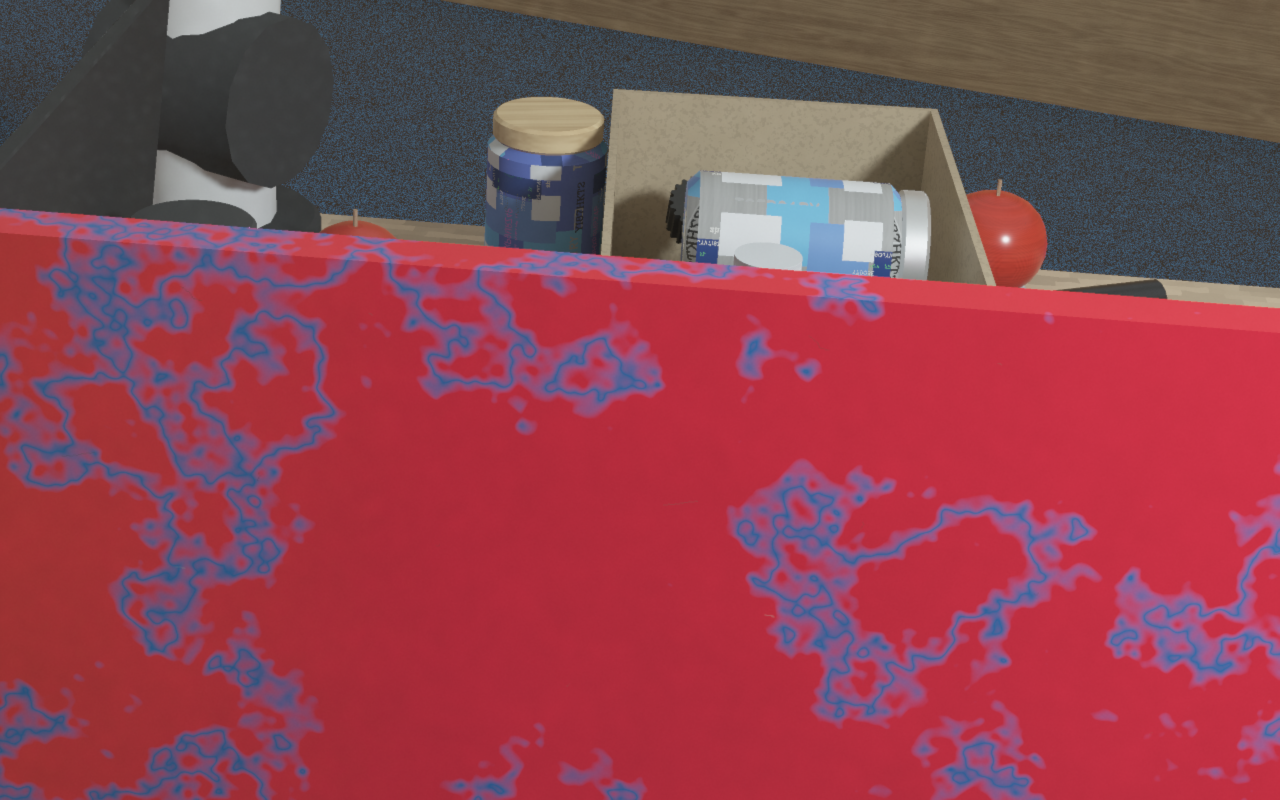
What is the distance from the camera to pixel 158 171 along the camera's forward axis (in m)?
1.32

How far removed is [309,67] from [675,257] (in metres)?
0.26

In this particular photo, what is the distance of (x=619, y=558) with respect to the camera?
28.97 inches

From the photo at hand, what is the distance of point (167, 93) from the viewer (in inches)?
50.37

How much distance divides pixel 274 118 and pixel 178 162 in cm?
6.4

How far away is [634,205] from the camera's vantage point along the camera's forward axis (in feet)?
4.54

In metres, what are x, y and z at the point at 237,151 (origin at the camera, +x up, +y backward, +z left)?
(0.144, -1.279, 0.234)

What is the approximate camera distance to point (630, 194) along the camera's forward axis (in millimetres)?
1382

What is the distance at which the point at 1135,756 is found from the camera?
759 millimetres

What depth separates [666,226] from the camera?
1391mm

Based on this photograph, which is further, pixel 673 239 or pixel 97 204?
pixel 673 239

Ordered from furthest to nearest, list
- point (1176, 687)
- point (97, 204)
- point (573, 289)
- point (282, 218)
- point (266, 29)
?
point (282, 218) > point (266, 29) > point (97, 204) > point (1176, 687) > point (573, 289)

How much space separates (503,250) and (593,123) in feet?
2.00

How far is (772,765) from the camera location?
769 mm

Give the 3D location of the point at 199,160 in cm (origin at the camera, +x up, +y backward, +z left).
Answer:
(14.1, -130.0, 26.0)

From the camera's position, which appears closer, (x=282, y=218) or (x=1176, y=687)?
(x=1176, y=687)

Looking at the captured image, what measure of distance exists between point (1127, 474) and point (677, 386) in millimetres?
148
